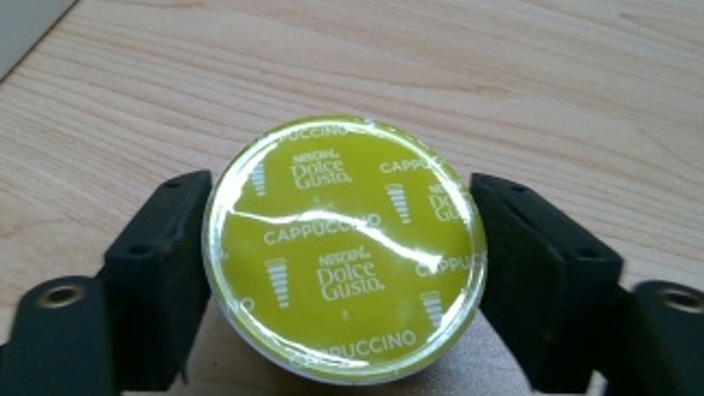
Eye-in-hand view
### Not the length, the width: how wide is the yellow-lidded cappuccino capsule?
4.8 cm

